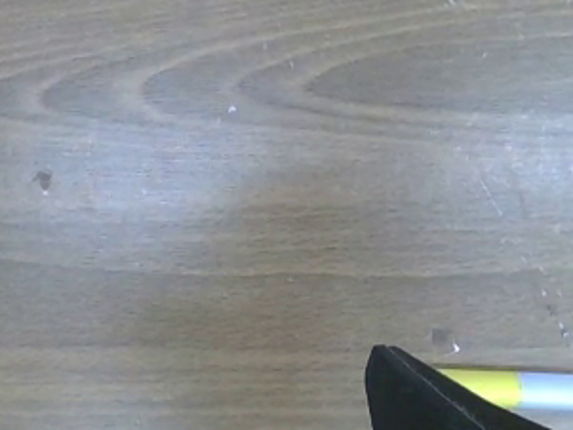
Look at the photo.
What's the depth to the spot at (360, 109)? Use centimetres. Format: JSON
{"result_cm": 26.4}
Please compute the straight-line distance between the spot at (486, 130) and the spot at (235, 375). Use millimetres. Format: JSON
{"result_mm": 121}
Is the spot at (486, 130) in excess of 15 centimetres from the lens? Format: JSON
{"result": true}
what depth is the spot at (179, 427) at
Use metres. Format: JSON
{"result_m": 0.262}
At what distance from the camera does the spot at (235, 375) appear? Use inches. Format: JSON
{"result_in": 10.3}
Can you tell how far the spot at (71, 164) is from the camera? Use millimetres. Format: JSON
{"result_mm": 259}
